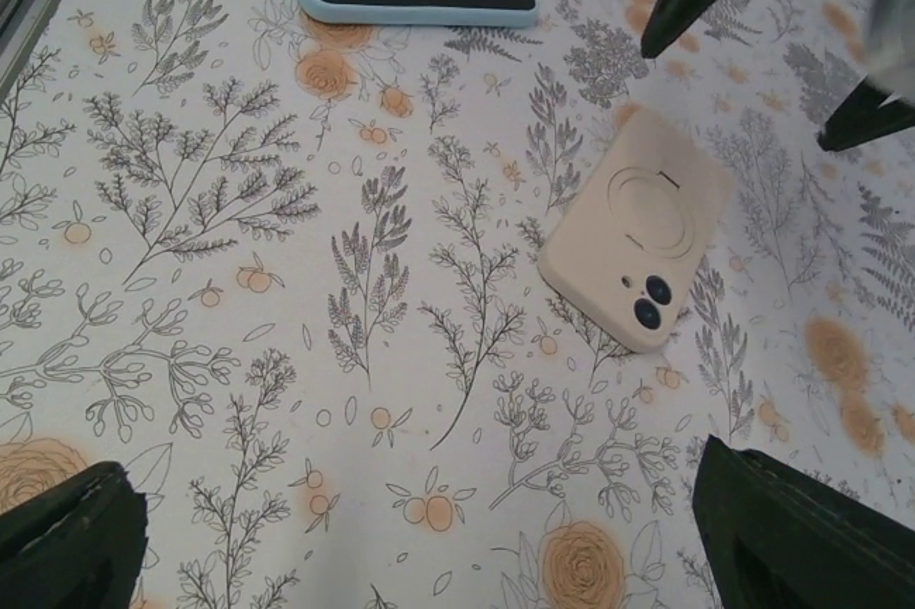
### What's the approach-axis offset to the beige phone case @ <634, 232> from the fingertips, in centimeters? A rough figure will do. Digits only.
24

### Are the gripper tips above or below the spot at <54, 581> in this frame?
above

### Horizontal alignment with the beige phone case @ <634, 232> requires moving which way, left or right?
right

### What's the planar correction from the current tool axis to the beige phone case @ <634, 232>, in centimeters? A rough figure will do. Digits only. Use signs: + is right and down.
(11, 5)

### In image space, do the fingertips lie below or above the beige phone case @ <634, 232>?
below

